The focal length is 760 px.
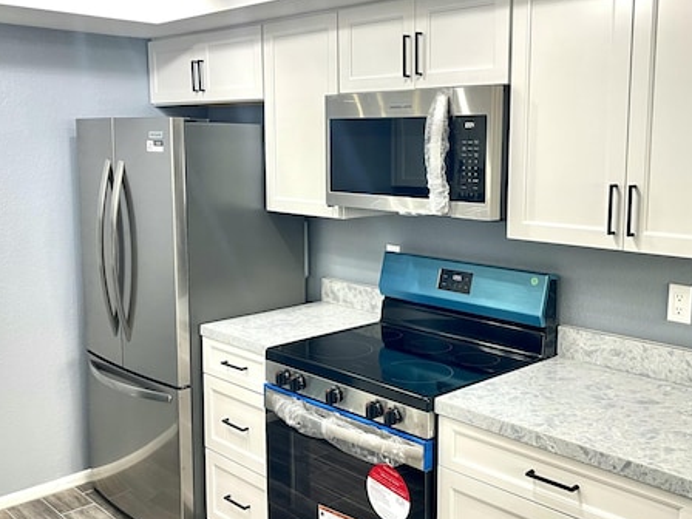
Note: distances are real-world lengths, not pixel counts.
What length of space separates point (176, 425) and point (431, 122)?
5.39ft

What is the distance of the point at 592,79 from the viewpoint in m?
2.11

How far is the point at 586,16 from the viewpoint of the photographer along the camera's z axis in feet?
6.90

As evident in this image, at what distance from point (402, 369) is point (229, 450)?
37.6 inches

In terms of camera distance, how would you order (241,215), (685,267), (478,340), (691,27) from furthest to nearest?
(241,215) → (478,340) → (685,267) → (691,27)

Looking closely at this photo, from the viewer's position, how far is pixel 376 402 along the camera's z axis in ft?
7.60

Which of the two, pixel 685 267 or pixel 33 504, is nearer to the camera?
pixel 685 267

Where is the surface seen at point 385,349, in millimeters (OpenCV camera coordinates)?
(140, 319, 2706)

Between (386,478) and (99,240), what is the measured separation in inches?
69.6

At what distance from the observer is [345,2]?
105 inches

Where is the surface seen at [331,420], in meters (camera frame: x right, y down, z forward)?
(-0.05, 0.52, 2.47)

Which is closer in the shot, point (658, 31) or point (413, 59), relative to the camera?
point (658, 31)

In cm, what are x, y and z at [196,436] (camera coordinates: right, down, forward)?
(-61, 72, 318)

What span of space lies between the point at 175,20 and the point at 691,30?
2.08m

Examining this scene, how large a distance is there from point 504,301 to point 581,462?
833 millimetres

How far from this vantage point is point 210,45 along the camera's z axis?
3.38 metres

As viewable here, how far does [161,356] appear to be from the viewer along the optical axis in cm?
316

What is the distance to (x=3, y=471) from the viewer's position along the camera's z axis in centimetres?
357

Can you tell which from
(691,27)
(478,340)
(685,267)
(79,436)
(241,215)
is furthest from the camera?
(79,436)

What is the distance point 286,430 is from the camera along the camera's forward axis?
2.67 metres

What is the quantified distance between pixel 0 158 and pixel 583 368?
8.48 ft

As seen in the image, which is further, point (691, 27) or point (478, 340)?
point (478, 340)

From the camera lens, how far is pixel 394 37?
8.53 ft
